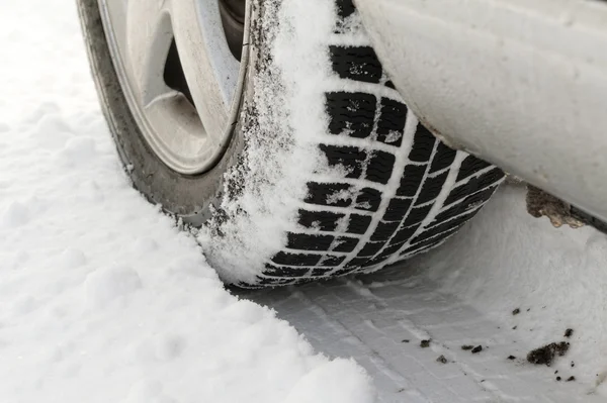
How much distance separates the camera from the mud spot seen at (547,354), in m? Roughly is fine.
Roughly 1.01 metres.
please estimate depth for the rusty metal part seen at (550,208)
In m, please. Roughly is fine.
Depth: 0.88 metres.
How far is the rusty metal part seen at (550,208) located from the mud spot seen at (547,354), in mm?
It's about 185 millimetres.
